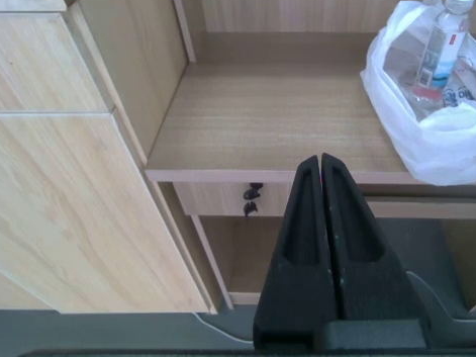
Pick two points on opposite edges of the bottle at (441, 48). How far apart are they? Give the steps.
Physical size: about 4.7 cm
Opposite edges: (427, 43), (457, 54)
Size in pixels = sqrt((457 - 427)^2 + (54 - 43)^2) = 32 px
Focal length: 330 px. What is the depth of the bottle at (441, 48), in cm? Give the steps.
Depth = focal length * physical size / size in pixels = 330 * 4.7 / 32 = 48.5 cm
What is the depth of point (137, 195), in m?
0.514
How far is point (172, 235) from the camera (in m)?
0.601
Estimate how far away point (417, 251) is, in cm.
105.2
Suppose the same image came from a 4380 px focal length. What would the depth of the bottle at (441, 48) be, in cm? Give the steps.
Depth = focal length * physical size / size in pixels = 4380 * 4.7 / 32 = 643.3 cm
